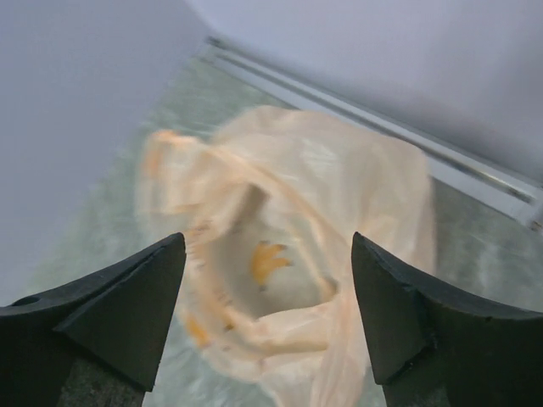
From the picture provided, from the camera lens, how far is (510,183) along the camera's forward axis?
0.35 meters

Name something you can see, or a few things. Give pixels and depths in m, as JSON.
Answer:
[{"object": "bag", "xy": [338, 186], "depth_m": 0.307}]

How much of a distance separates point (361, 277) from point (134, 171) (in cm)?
60.3

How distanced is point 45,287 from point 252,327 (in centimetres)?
53.0

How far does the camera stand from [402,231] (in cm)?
28.1

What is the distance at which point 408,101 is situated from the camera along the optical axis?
1.318ft

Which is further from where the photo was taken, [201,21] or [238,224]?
[201,21]

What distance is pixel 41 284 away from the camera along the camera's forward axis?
656 mm

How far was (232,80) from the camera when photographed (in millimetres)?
601

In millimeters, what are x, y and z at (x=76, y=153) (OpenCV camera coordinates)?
(-380, -91, 623)

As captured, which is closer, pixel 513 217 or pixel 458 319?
pixel 458 319

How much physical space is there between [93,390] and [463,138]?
0.42 metres

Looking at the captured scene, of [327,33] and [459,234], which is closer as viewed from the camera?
[459,234]

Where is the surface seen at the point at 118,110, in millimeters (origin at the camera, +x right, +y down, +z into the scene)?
(-305, -174, 632)

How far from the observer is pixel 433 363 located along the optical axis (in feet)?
0.23

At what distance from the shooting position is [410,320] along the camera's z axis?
0.08m

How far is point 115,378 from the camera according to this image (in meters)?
0.09

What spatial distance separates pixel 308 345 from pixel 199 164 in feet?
0.72
